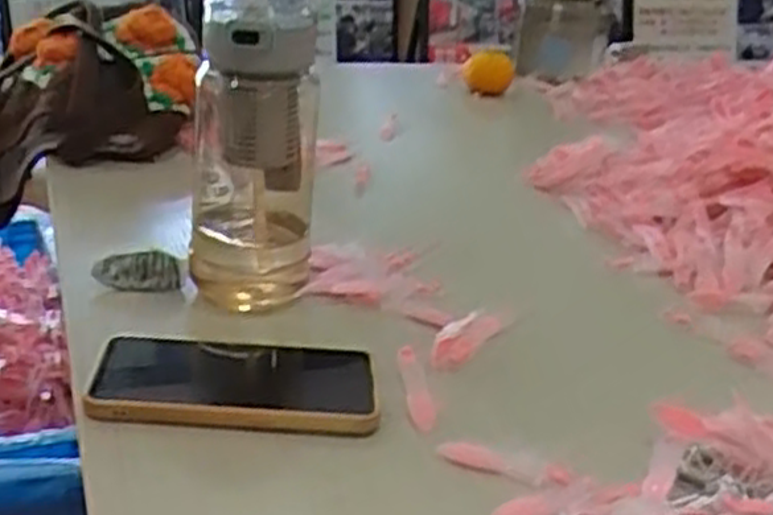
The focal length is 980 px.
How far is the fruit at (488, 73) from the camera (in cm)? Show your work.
Edge pixels: (461, 73), (514, 73)
Real span ≈ 6.8 cm
Span in the image = 514 − 461 = 53 px
Distance = focal length × real span ÷ span in the image = 980 × 6.8 ÷ 53 = 125.7 cm
